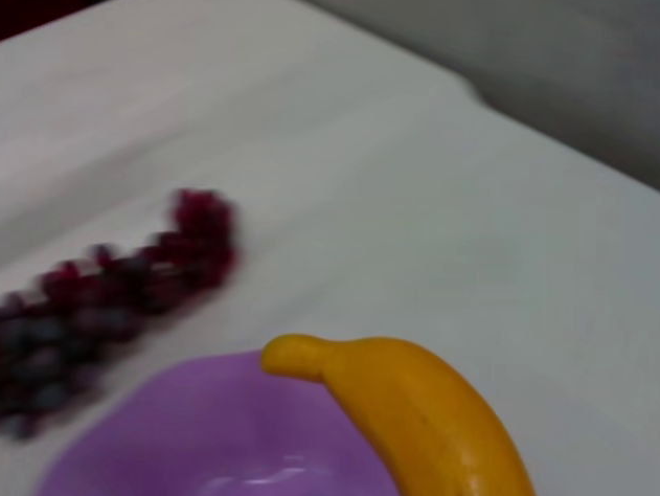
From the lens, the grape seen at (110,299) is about 38.0 centimeters away.
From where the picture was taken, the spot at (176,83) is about 60.8 centimeters away.
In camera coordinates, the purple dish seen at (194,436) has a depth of 33.8 centimeters.
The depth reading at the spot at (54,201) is 49.2 centimeters.
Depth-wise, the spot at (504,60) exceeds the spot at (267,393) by 24.4 centimeters.
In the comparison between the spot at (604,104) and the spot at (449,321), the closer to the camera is the spot at (449,321).
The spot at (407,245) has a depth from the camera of 45.3 centimeters.
